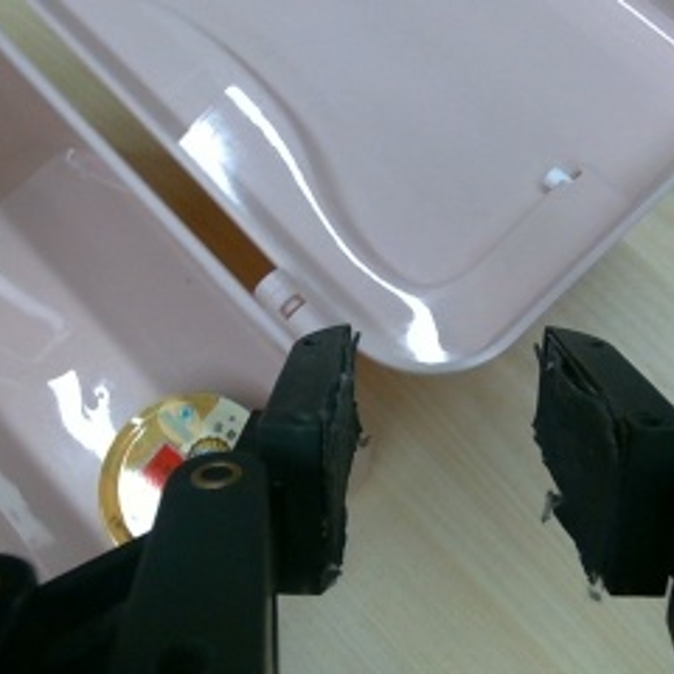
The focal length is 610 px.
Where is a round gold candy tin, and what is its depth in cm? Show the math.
Position in the image: (192, 425)
Opposite edges: (103, 509), (220, 396)
Size in pixels = sqrt((220 - 103)**2 + (509 - 396)**2) = 163 px
Physical size ~ 5.9 cm
Depth = focal length * physical size / size in pixels = 610 * 5.9 / 163 = 22.1 cm
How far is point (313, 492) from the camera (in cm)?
7.4
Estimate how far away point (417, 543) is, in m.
0.242
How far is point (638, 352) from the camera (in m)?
0.253
